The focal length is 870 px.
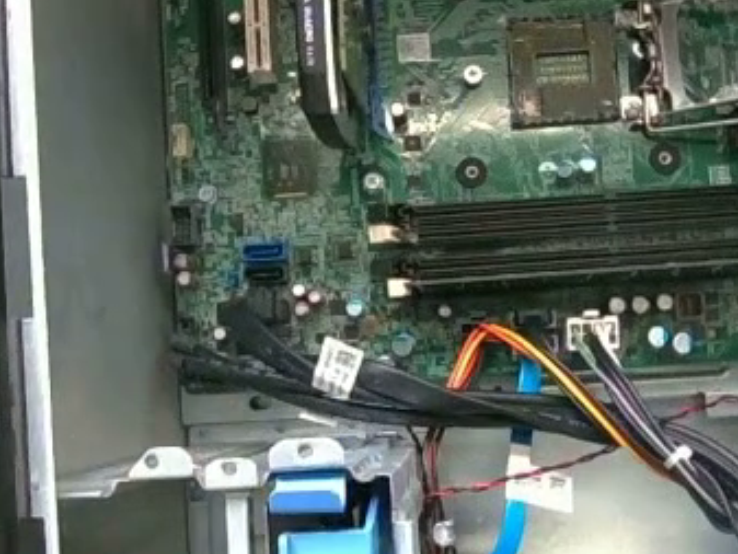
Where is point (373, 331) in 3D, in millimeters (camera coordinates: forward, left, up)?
(339, -2, -22)

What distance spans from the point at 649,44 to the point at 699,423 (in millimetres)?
148

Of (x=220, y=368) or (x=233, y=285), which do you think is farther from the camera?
(x=233, y=285)

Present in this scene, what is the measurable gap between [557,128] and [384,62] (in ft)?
0.240

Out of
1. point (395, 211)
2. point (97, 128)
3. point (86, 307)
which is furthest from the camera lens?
point (395, 211)

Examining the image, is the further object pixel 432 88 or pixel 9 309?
pixel 432 88

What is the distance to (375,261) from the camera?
32.9 cm

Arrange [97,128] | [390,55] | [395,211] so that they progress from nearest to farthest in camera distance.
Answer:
[97,128] → [395,211] → [390,55]

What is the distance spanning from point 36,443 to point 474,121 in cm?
21.3

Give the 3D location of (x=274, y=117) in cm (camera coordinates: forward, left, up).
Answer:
(35.6, 3.7, 6.3)

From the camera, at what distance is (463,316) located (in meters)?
0.331

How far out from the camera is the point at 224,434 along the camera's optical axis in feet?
1.134

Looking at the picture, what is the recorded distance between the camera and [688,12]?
1.108 ft

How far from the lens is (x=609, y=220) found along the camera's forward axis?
32.7 centimetres

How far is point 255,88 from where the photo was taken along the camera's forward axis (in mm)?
357

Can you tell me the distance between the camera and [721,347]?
1.066 ft

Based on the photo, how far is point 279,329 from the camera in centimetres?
34.1

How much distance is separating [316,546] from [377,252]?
161 millimetres

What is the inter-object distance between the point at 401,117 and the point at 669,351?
0.137m

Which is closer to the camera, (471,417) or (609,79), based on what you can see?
(471,417)

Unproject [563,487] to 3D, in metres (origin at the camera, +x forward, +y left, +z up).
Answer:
(0.288, -0.066, -0.072)

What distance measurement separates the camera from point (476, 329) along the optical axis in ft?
1.011

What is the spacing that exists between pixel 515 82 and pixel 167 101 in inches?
5.49
